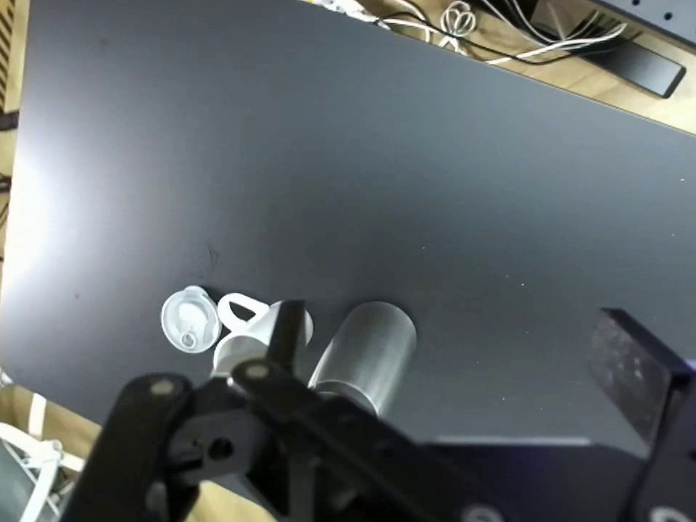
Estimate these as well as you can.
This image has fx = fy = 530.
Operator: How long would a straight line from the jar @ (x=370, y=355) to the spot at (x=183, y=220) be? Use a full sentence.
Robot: The real-world distance between the jar @ (x=370, y=355) and the spot at (x=183, y=220) is approximately 32.7 centimetres.
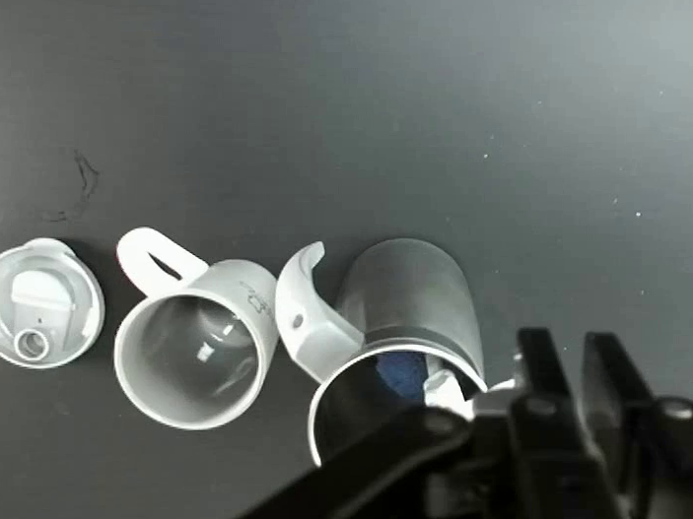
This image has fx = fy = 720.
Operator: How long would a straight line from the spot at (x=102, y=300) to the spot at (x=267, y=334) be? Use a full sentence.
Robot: The real-world distance between the spot at (x=102, y=300) and the spot at (x=267, y=334) is approximately 16.4 centimetres.
